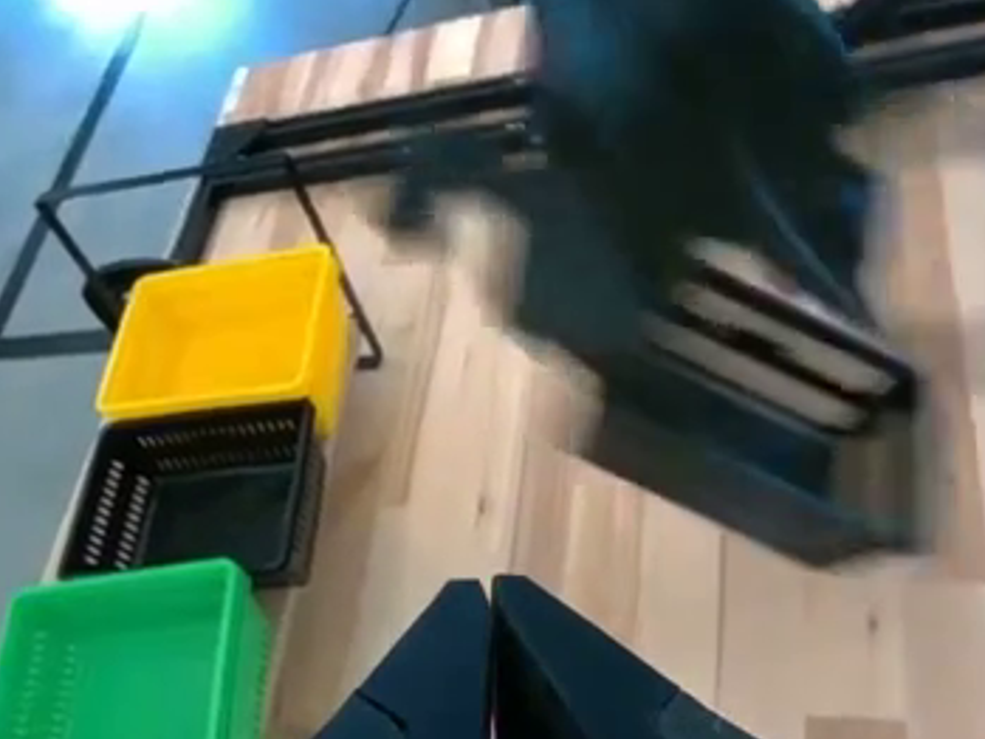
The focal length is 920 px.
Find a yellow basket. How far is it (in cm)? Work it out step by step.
Pixel: (235, 328)
Opposite edges: (120, 325), (348, 343)
Size in pixels = sqrt((348 - 120)^2 + (343 - 325)^2) = 229 px
Actual size: about 16.1 cm
Distance = focal length * actual size / size in pixels = 920 * 16.1 / 229 = 64.7 cm
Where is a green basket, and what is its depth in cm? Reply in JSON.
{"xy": [136, 647], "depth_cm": 55.8}
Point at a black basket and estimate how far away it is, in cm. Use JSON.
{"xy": [204, 478], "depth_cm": 62.1}
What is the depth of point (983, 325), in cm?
53.2
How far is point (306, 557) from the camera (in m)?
0.551
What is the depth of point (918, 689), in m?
0.451
